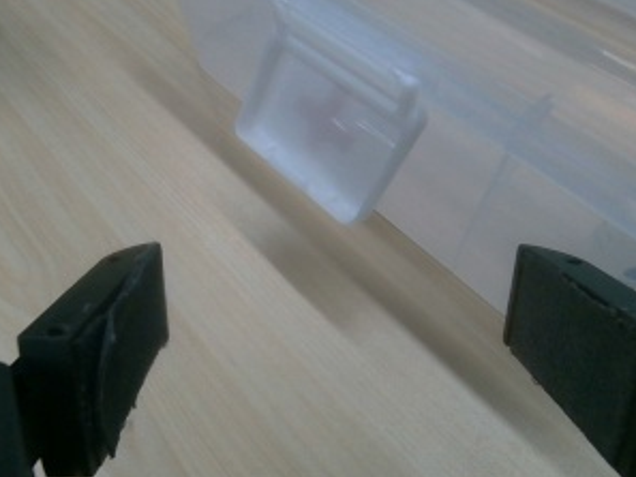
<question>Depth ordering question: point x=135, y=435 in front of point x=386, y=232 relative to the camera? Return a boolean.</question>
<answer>true</answer>
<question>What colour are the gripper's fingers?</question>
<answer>Black</answer>
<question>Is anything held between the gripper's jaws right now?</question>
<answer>No, nothing</answer>
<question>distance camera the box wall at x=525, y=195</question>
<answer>14.8 cm</answer>
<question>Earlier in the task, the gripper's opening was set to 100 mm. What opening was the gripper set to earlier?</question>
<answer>100 mm</answer>
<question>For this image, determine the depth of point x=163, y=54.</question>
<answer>29.1 cm</answer>
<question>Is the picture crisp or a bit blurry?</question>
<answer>A bit blurry</answer>
